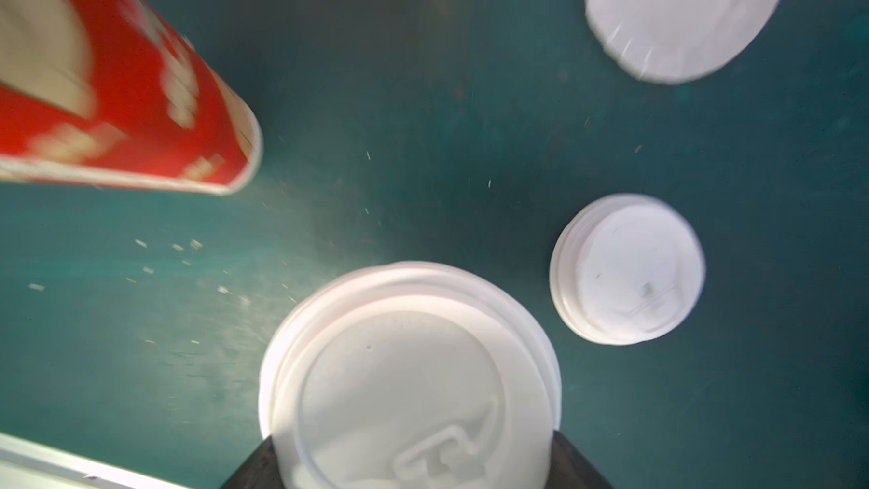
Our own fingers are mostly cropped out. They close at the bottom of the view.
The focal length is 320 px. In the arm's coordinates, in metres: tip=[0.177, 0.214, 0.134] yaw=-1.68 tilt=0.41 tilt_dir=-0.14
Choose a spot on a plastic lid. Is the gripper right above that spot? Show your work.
Plastic lid: pixel (394, 371)
Going straight down, the gripper lands at: (406, 462)
Offset right in the picture ≈ -0.004 m
Offset up in the picture ≈ 0.028 m
Picture right, in the arm's axes = (cos(yaw), sin(yaw)) = (cos(-1.68), sin(-1.68)) = (-0.109, -0.994)
Picture up, in the arm's axes = (-sin(yaw), cos(yaw)) = (0.994, -0.109)
Move = offset right * picture right + offset up * picture up = -0.004 * (-0.109, -0.994) + 0.028 * (0.994, -0.109) = (0.028, 0.001) m
Goal = tip + move = (0.177, 0.214) + (0.028, 0.001) = (0.205, 0.215) m
Distance to move = sqrt(0.028^2 + 0.001^2) = 0.028 m
Lined up (within 0.02 m)? 0.028 >= 0.02, so no
